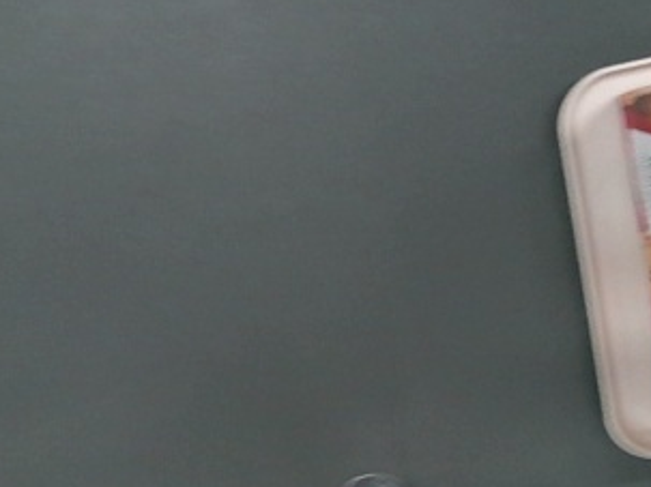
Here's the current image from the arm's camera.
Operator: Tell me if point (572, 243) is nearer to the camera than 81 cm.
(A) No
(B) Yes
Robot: (B) Yes
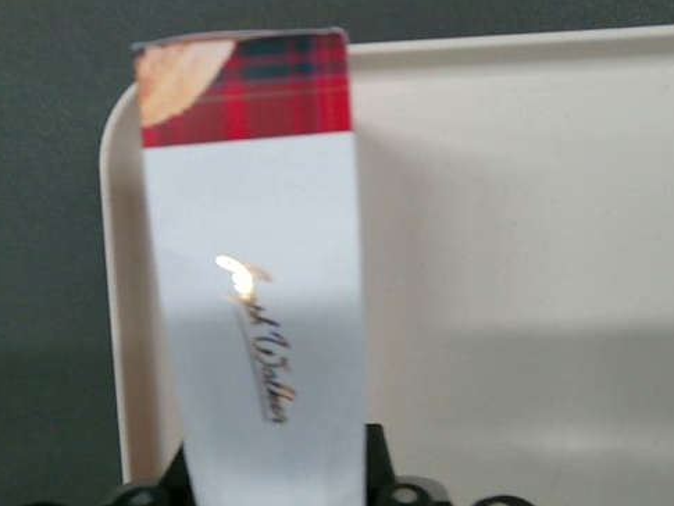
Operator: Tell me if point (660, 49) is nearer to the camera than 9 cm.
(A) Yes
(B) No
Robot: (B) No
